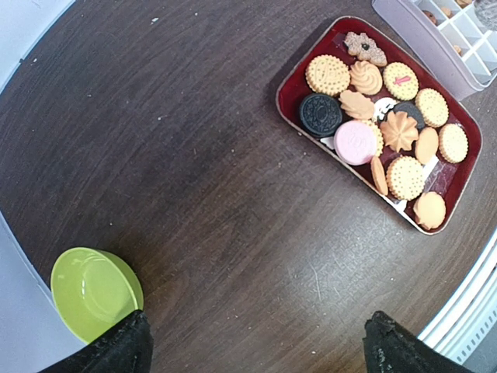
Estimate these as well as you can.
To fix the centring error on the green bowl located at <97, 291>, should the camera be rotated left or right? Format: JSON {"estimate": "left"}
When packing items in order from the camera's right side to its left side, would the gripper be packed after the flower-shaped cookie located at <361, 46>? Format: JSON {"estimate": "yes"}
